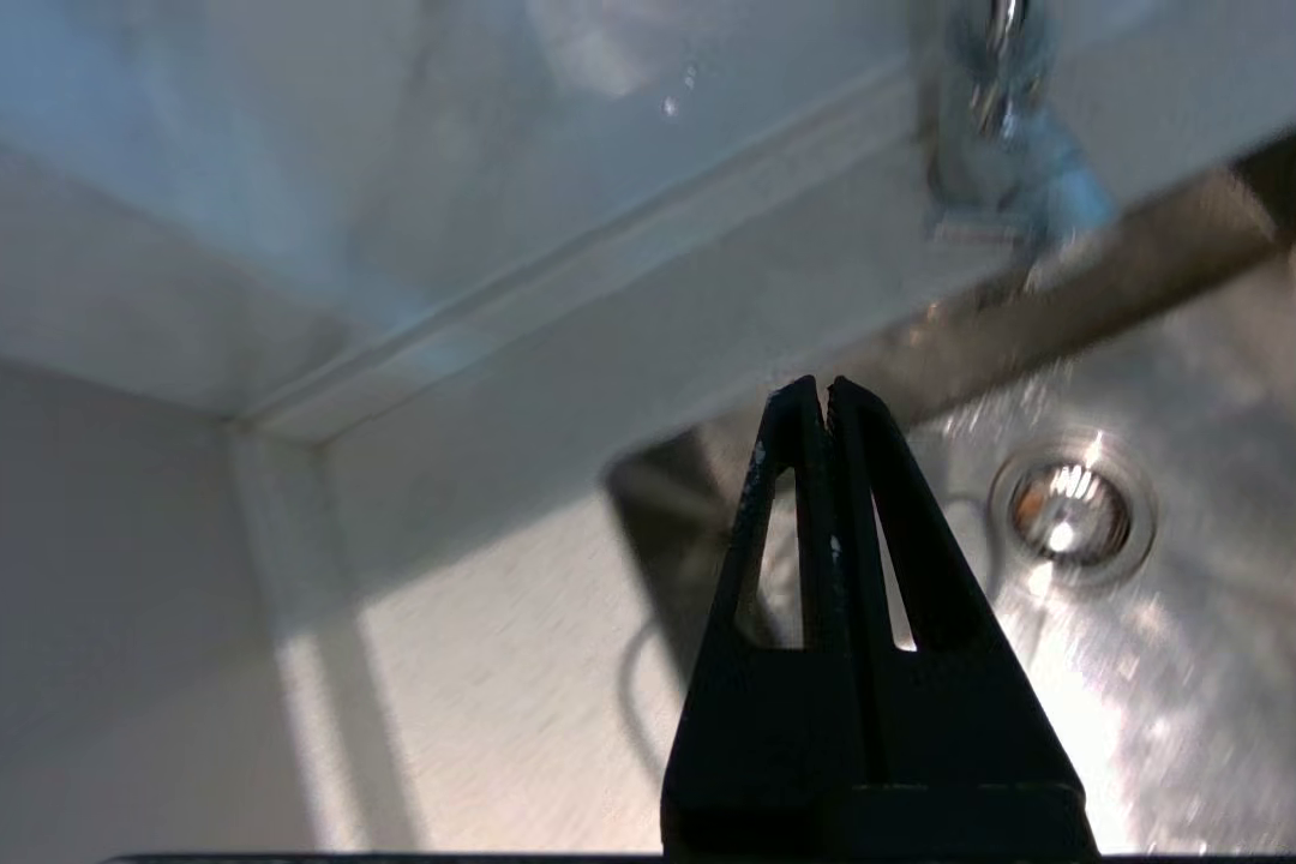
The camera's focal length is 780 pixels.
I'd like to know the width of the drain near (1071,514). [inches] I'd say 4.4 inches.
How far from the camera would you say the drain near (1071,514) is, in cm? Estimated at 57.9 centimeters.
